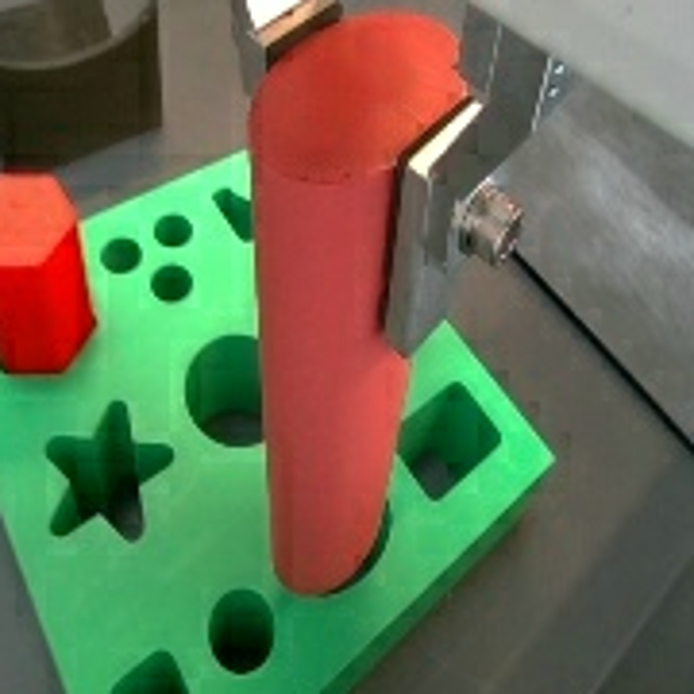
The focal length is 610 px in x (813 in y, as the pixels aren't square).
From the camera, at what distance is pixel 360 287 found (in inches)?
5.64

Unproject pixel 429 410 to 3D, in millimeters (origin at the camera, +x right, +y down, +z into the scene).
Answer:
(43, 25, 319)

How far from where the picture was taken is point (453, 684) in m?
0.29

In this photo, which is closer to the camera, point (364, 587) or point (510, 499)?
point (364, 587)

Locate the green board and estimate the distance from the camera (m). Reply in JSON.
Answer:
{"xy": [106, 614], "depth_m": 0.229}

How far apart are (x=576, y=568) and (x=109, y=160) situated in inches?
14.61

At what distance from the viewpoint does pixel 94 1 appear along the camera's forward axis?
0.48 m

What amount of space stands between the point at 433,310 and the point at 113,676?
16.5 centimetres

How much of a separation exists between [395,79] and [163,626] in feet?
0.58

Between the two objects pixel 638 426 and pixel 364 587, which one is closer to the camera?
pixel 364 587

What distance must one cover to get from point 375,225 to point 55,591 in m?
0.18

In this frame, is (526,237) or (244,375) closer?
(244,375)

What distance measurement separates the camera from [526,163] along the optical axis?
45.8 centimetres

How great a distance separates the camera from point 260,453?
0.911ft

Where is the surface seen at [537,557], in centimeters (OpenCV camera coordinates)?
(10.5, 8.7, 33.4)

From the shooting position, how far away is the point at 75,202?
40.8 cm

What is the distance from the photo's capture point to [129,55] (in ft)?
1.37

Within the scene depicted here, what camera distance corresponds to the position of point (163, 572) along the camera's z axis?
9.50 inches
